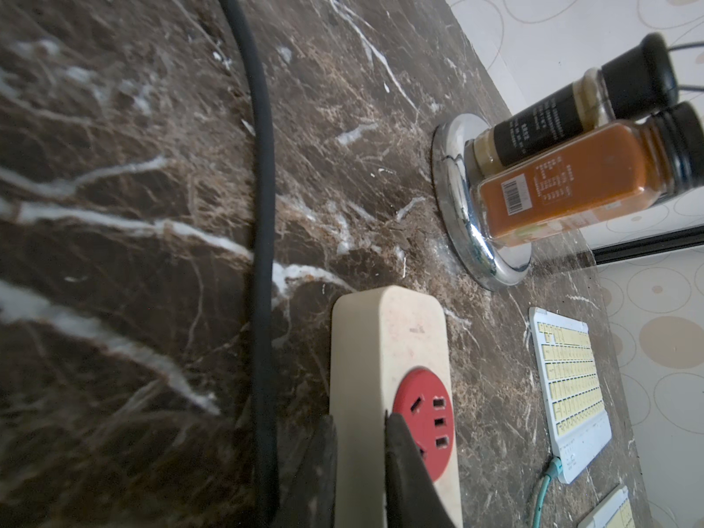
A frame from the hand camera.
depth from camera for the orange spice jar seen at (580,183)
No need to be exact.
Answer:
The camera is 17cm from the orange spice jar seen at (580,183).
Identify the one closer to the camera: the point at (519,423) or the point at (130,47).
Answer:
The point at (130,47) is in front.
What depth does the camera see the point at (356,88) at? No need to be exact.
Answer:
18cm or so.
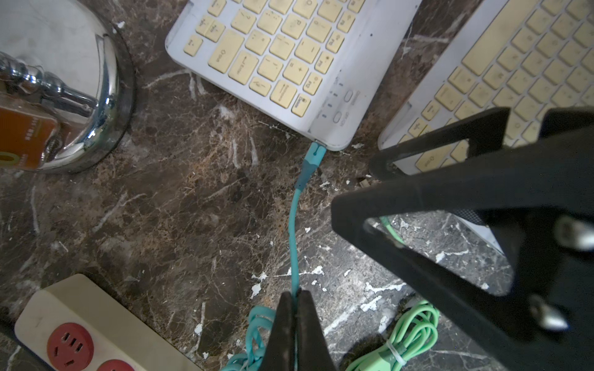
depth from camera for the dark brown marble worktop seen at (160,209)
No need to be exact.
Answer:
The camera is 19cm from the dark brown marble worktop seen at (160,209).
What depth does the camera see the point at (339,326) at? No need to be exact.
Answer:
18cm or so.
